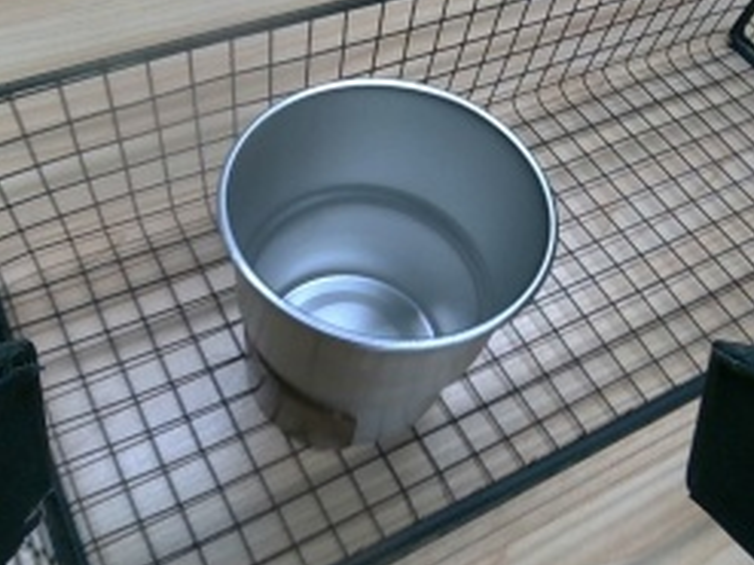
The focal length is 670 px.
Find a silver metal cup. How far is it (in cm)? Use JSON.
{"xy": [386, 206], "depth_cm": 20.6}
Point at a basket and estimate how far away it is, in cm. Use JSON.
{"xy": [712, 87], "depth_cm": 31.0}
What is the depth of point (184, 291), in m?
0.235
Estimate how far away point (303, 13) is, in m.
0.202
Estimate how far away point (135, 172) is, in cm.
25.9
